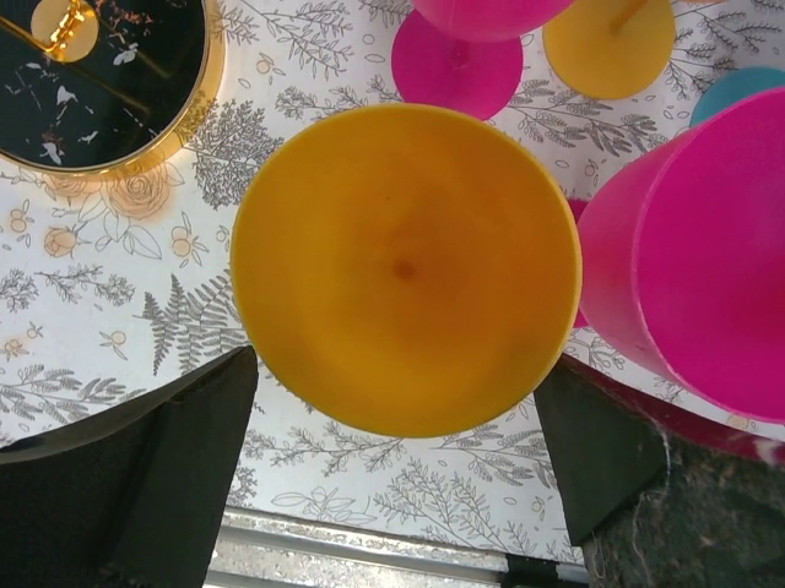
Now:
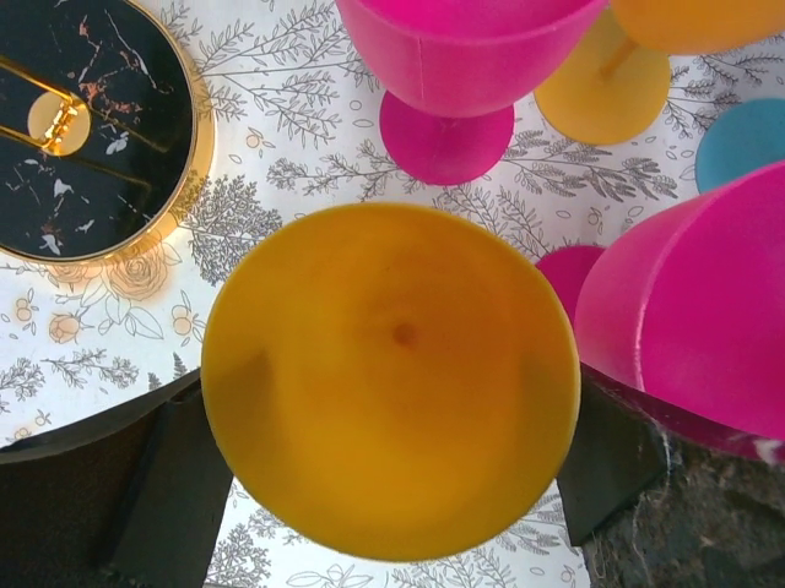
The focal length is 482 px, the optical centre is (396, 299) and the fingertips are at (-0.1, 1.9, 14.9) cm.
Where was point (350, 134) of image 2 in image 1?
[361, 67]
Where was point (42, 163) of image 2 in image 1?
[45, 68]
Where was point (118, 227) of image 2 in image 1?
[121, 141]
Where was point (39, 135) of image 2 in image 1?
[44, 37]
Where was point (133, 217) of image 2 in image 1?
[136, 133]
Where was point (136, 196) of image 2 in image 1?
[142, 111]
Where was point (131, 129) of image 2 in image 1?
[141, 41]
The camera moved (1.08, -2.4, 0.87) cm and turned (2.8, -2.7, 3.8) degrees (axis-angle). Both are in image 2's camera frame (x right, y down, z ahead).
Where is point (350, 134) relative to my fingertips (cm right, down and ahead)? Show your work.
Same point in image 1: (361, 67)
Lens distortion: small
Without the rotation = (361, 67) rotated by (-2.8, 2.7, -3.8) degrees = (370, 98)
Disparity in y = 98 - 134 = -36 px
Pixels from centre = 98 - 299 = -201 px
Depth = (focal length * move down - pixels from centre * move ahead) / disparity = (482 * (-2.4) - (-201) * 0.87) / (-36) = (-1156.8 - (-174.87)) / (-36) = -981.93 / (-36) = 27.3 cm
Right of the camera = (x - centre x) * depth / focal length = (350 - 396) * 27.3 / 482 = -2.6 cm
Down from the camera = (y - centre y) * depth / focal length = (134 - 299) * 27.3 / 482 = -9.3 cm
Offset = (right, down, depth) - fingertips = (-2.6, -9.3, 27.3) - (-0.1, 1.9, 14.9) = (-2.5, -11.2, 12.4) cm
Between the fingers? no
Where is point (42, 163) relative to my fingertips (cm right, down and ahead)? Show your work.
Same point in image 1: (45, 68)
Lens distortion: small
Without the rotation = (45, 68) rotated by (-2.8, 2.7, -3.8) degrees = (72, 125)
Disparity in y = 125 - 163 = -38 px
Pixels from centre = 125 - 299 = -174 px
Depth = (focal length * move down - pixels from centre * move ahead) / disparity = (482 * (-2.4) - (-174) * 0.87) / (-38) = (-1156.8 - (-151.38)) / (-38) = -1005.42 / (-38) = 26.5 cm
Right of the camera: about -19.8 cm
Down from the camera: about -7.6 cm
Offset = (right, down, depth) - fingertips = (-19.8, -7.6, 26.5) - (-0.1, 1.9, 14.9) = (-19.7, -9.5, 11.6) cm
Between the fingers? no
